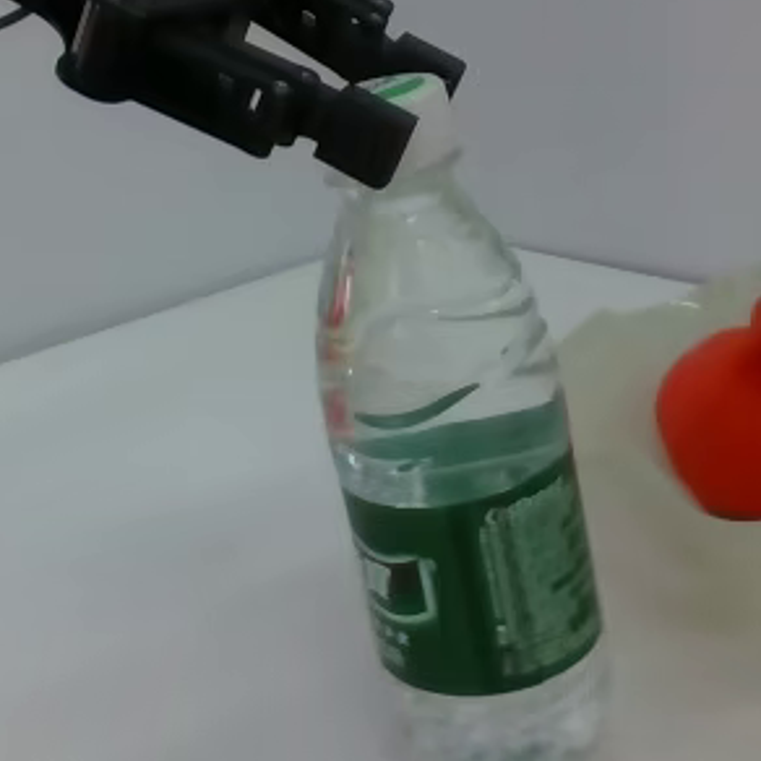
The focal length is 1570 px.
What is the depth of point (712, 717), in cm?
43.1
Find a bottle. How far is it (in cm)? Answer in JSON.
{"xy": [439, 360], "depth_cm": 39.3}
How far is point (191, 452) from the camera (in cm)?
72.0
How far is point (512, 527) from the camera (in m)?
0.396
